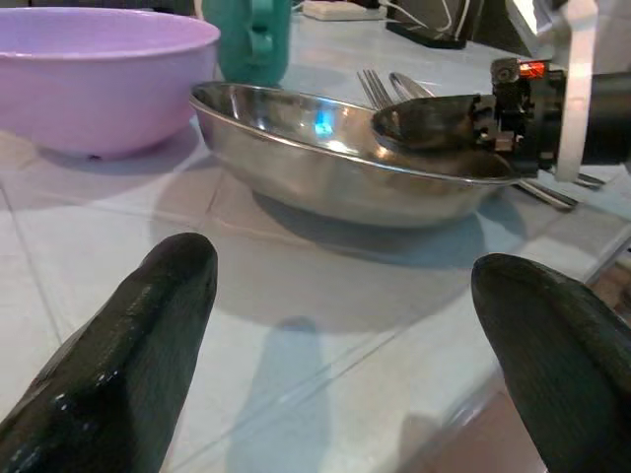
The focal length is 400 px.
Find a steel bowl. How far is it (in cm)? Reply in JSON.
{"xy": [306, 150], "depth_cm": 14.1}
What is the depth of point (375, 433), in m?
0.121
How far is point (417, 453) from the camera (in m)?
0.118
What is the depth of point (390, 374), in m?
0.138
